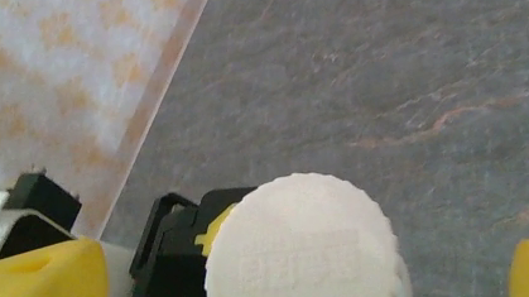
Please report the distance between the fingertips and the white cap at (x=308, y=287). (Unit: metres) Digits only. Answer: 0.007
